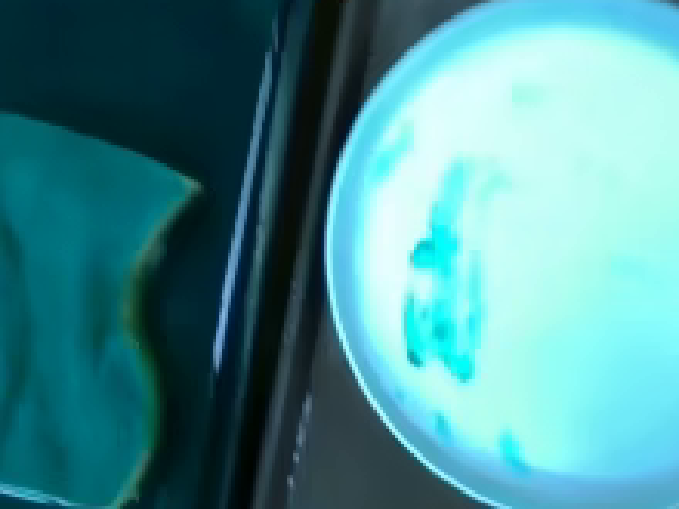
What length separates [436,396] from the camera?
357 millimetres

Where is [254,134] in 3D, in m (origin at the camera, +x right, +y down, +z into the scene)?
(-0.030, -0.042, 0.356)

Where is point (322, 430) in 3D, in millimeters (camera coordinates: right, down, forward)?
(-6, 62, 353)

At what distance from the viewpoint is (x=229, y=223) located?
0.353m

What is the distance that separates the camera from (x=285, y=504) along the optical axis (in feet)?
1.147

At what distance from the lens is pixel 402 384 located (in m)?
0.354

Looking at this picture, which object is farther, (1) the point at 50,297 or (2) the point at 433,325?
(2) the point at 433,325

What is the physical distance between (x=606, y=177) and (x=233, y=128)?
138 mm

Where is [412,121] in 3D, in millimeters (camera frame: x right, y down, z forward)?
(26, -47, 359)

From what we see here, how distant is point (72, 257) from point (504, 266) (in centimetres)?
15.1

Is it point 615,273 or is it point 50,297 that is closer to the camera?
point 50,297

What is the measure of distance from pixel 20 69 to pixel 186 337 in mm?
109

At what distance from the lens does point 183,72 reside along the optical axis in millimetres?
355

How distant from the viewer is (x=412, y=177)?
361 mm

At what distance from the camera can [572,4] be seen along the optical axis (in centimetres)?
35.9

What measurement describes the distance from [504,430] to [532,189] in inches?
3.47

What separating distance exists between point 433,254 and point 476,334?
3.3 centimetres

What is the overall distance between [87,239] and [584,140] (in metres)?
0.181

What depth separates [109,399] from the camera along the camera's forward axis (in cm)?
31.8

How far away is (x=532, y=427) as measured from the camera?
0.360 m

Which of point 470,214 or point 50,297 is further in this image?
point 470,214
